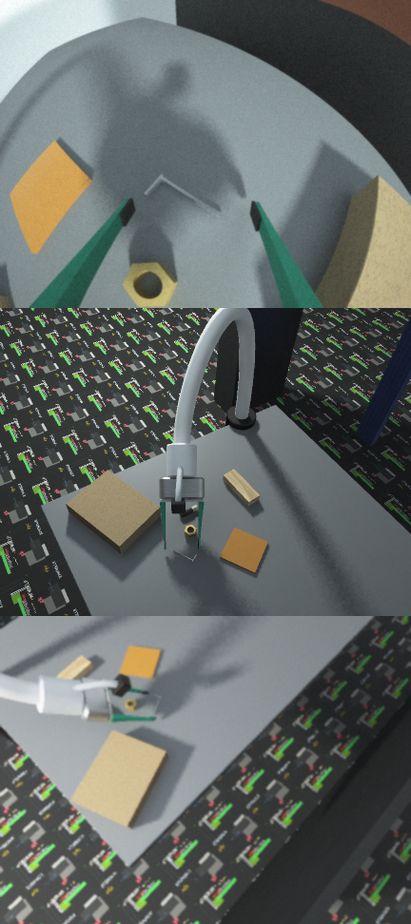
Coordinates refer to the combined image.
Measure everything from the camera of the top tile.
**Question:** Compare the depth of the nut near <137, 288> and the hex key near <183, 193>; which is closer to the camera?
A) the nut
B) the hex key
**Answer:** A

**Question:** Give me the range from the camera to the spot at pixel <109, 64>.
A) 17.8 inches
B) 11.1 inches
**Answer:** B

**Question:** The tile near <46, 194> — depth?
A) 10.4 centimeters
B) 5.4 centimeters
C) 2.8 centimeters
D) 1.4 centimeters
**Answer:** A

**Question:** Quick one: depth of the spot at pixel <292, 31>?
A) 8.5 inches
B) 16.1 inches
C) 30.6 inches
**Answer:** B

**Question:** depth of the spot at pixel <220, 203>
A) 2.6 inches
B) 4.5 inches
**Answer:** B

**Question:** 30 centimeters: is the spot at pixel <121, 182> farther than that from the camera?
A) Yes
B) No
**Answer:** B

